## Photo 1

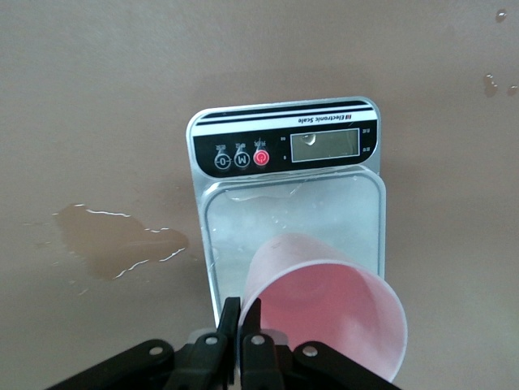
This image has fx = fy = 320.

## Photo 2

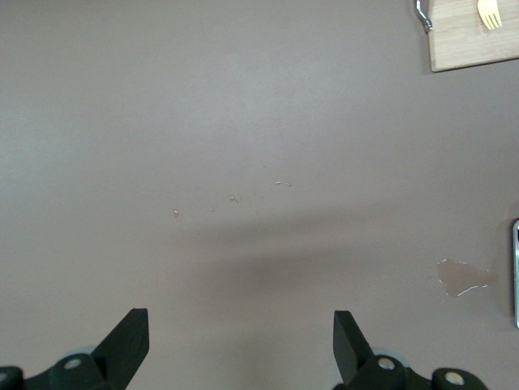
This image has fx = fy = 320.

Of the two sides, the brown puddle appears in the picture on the right.
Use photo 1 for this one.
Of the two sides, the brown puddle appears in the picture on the left.
